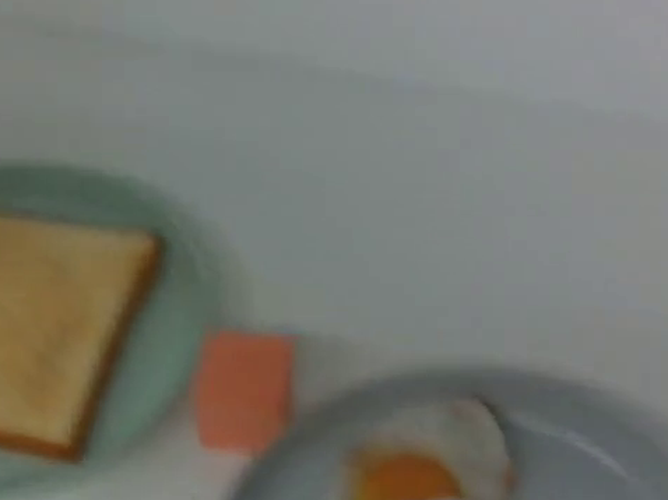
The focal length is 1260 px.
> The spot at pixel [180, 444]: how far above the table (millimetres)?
0
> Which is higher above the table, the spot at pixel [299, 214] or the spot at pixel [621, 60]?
spot at pixel [621, 60]
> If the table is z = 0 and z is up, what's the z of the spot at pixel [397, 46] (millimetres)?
19
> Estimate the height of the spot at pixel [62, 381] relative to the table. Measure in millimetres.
25
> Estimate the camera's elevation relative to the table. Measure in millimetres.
430
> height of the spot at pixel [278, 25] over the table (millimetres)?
20
